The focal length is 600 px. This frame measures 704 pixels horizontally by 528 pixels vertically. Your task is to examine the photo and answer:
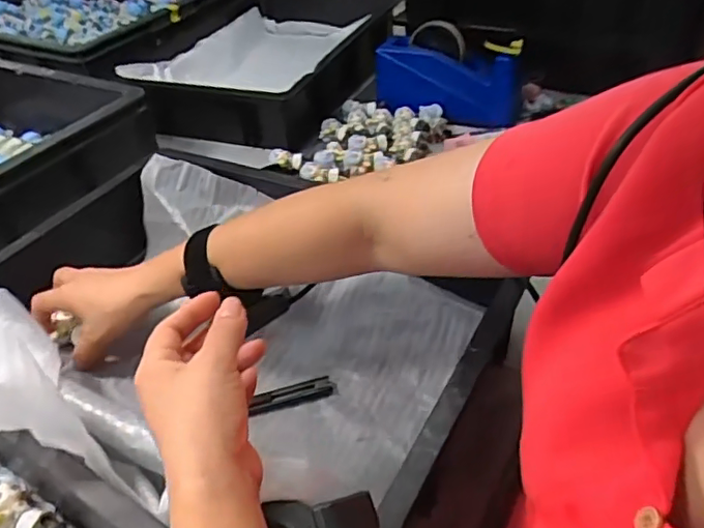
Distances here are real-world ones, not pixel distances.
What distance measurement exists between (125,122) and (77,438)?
45.8cm

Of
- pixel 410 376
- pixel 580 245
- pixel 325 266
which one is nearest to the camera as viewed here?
pixel 580 245

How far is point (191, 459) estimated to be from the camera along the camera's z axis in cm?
27.9

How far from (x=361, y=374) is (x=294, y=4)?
67.5cm

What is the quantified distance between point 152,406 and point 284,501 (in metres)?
0.092

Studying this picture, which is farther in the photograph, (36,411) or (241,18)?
(241,18)

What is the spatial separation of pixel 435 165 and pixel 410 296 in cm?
15.6

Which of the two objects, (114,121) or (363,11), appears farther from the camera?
(363,11)

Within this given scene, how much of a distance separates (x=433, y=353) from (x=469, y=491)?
0.404 feet

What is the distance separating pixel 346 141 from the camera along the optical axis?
0.774 metres

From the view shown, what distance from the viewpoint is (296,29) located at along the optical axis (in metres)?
0.982

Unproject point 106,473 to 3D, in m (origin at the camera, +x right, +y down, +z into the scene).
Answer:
(-0.150, 0.128, 0.364)

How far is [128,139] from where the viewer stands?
71.5 cm

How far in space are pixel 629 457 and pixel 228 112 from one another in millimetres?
682

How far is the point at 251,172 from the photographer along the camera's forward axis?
0.632 metres

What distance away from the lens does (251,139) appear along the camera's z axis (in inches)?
32.44

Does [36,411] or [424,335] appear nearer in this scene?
[36,411]

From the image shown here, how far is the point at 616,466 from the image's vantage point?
0.253 metres

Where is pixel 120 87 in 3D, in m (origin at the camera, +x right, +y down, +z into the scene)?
(-0.284, -0.217, 0.733)

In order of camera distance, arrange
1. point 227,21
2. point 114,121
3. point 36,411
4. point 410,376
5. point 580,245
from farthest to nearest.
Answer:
point 227,21
point 114,121
point 410,376
point 36,411
point 580,245

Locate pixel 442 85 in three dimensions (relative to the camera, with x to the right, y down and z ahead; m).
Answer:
(0.115, -0.227, 0.760)

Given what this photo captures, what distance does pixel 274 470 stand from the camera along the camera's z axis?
1.148ft

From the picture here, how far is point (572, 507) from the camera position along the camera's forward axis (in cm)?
26.6
